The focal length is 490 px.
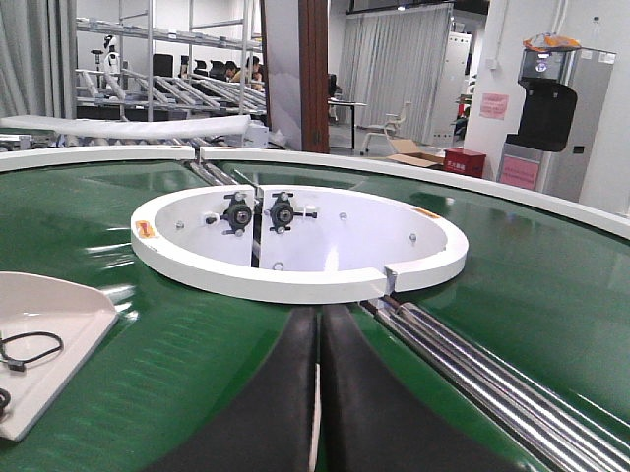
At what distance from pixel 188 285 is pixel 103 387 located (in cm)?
23.5

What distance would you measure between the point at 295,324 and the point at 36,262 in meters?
0.759

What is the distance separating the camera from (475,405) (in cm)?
51.8

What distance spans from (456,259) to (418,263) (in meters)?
0.083

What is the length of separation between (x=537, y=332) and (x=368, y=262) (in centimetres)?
54.0

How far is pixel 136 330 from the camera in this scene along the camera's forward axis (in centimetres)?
58.5

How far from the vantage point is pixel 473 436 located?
470 mm

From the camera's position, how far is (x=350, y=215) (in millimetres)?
1218

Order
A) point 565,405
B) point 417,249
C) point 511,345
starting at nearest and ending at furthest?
point 565,405, point 511,345, point 417,249

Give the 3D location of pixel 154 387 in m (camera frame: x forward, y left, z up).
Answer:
(0.490, 0.162, -0.170)

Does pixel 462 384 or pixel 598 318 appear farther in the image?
pixel 598 318

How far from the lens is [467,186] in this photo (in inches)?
63.23

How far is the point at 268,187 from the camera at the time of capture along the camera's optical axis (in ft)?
3.897

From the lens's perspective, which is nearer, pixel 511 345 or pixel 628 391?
pixel 628 391

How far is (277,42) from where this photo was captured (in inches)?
90.62

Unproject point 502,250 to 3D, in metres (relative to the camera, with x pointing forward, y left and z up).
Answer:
(1.028, -0.393, -0.065)

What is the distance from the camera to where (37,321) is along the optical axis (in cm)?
57.8

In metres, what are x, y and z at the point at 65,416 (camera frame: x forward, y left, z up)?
(0.442, 0.226, -0.179)

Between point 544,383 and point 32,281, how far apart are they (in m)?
0.617

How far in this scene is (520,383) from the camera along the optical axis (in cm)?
56.1

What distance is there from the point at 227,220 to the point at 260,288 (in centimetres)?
47.9

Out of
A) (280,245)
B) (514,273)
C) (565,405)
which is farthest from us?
(280,245)
